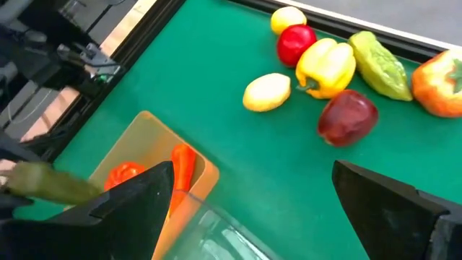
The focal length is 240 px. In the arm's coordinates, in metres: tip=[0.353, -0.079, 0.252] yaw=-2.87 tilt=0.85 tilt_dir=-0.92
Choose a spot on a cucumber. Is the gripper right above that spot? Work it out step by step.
Cucumber: at (44, 183)
Where the gripper would land: (315, 213)
Error right in the picture ≈ -0.226 m
Error up in the picture ≈ 0.015 m
Picture right, in the arm's axes = (cos(yaw), sin(yaw)) = (cos(-2.87), sin(-2.87)) = (-0.963, -0.268)
Picture up, in the arm's axes = (-sin(yaw), cos(yaw)) = (0.268, -0.963)
Move = error right × picture right + error up × picture up = -0.226 × (-0.963, -0.268) + 0.015 × (0.268, -0.963) = (0.222, 0.046) m
Target = tip + move = (0.353, -0.079) + (0.222, 0.046) = (0.575, -0.033) m
Distance to move = √(0.222² + 0.046²) = 0.227 m
Lined up (within 0.02 m)? 0.227 ≥ 0.02, so no
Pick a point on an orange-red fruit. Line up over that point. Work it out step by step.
Orange-red fruit: at (440, 86)
Where the gripper would land: (315, 213)
Error right in the picture ≈ 0.166 m
Error up in the picture ≈ 0.133 m
Picture right, in the arm's axes = (cos(yaw), sin(yaw)) = (cos(-2.87), sin(-2.87)) = (-0.963, -0.268)
Picture up, in the arm's axes = (-sin(yaw), cos(yaw)) = (0.268, -0.963)
Move = error right × picture right + error up × picture up = 0.166 × (-0.963, -0.268) + 0.133 × (0.268, -0.963) = (-0.124, -0.173) m
Target = tip + move = (0.353, -0.079) + (-0.124, -0.173) = (0.229, -0.252) m
Distance to move = √((-0.124)² + (-0.173)²) = 0.213 m
Lined up before the move (within 0.02 m)? 0.213 ≥ 0.02, so no
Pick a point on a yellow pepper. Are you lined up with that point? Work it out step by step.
Yellow pepper: at (328, 66)
Where the gripper would land: (315, 213)
Error right in the picture ≈ 0.049 m
Error up in the picture ≈ 0.186 m
Picture right, in the arm's axes = (cos(yaw), sin(yaw)) = (cos(-2.87), sin(-2.87)) = (-0.963, -0.268)
Picture up, in the arm's axes = (-sin(yaw), cos(yaw)) = (0.268, -0.963)
Move = error right × picture right + error up × picture up = 0.049 × (-0.963, -0.268) + 0.186 × (0.268, -0.963) = (0.003, -0.192) m
Target = tip + move = (0.353, -0.079) + (0.003, -0.192) = (0.356, -0.271) m
Distance to move = √(0.003² + (-0.192)²) = 0.192 m
Lined up (within 0.02 m)? 0.192 ≥ 0.02, so no
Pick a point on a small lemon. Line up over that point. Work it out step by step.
Small lemon: at (289, 17)
Where the gripper would land: (315, 213)
Error right in the picture ≈ 0.003 m
Error up in the picture ≈ 0.319 m
Picture right, in the arm's axes = (cos(yaw), sin(yaw)) = (cos(-2.87), sin(-2.87)) = (-0.963, -0.268)
Picture up, in the arm's axes = (-sin(yaw), cos(yaw)) = (0.268, -0.963)
Move = error right × picture right + error up × picture up = 0.003 × (-0.963, -0.268) + 0.319 × (0.268, -0.963) = (0.083, -0.308) m
Target = tip + move = (0.353, -0.079) + (0.083, -0.308) = (0.436, -0.387) m
Distance to move = √(0.083² + (-0.308)²) = 0.319 m
Lined up before the move (within 0.02 m)? 0.319 ≥ 0.02, so no
